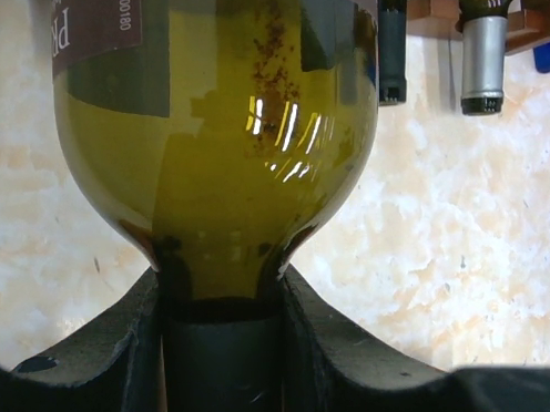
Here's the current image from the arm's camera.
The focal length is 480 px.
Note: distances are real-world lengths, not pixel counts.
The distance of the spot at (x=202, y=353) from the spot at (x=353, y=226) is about 0.262 m.
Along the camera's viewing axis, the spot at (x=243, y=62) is 0.092 m out.
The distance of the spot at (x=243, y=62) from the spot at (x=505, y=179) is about 0.396 m.
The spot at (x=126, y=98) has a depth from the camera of 0.091 m.
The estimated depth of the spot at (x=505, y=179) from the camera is 0.433 m.
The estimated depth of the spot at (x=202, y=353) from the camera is 0.103 m.
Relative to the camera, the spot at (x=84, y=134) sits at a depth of 0.096 m.
